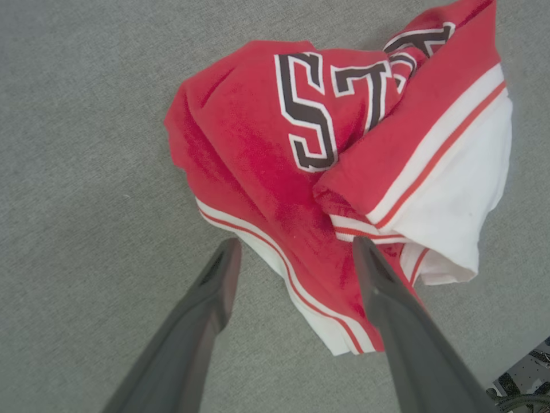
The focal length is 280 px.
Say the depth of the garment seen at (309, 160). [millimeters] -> 134 mm
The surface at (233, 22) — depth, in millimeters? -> 188 mm
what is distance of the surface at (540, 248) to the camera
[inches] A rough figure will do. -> 8 in
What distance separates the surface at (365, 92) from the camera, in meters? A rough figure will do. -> 0.12 m
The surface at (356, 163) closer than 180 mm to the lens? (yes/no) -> yes
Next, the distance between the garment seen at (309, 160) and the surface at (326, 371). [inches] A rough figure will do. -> 6 in
